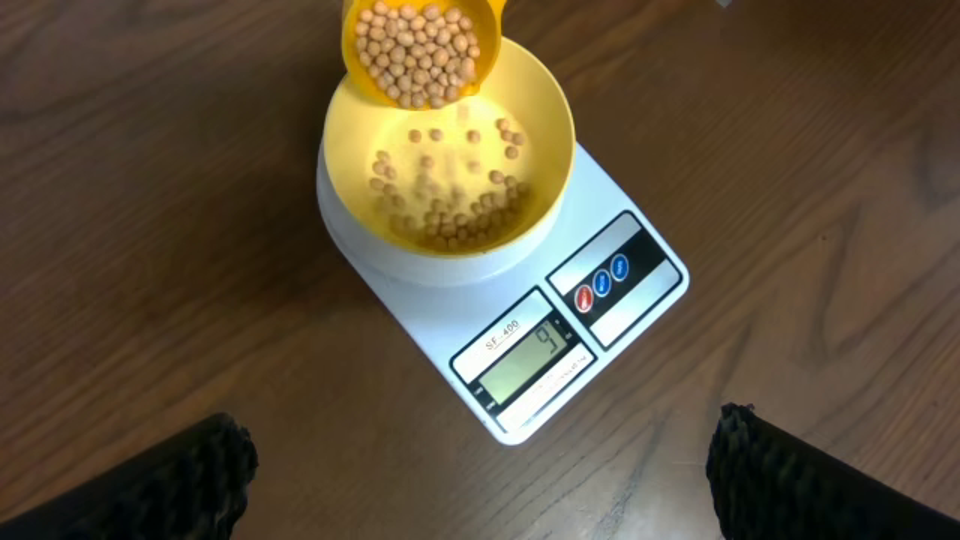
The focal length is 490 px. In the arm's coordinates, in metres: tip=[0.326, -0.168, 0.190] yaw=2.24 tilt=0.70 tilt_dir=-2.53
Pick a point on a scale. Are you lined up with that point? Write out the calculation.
Scale: at (495, 324)
Going straight down, the gripper lands at: (466, 410)
Gap right in the picture ≈ 0.015 m
Gap up in the picture ≈ 0.047 m
Picture right, in the arm's axes = (cos(yaw), sin(yaw)) = (cos(2.24), sin(2.24)) = (-0.620, 0.784)
Picture up, in the arm's axes = (-sin(yaw), cos(yaw)) = (-0.784, -0.620)
Move = gap right × picture right + gap up × picture up = 0.015 × (-0.620, 0.784) + 0.047 × (-0.784, -0.620) = (-0.046, -0.017) m
New position = tip + move = (0.326, -0.168) + (-0.046, -0.017) = (0.280, -0.185) m
Distance to move = √((-0.046)² + (-0.017)²) = 0.049 m
Lined up (within 0.02 m)? 0.049 ≥ 0.02, so no
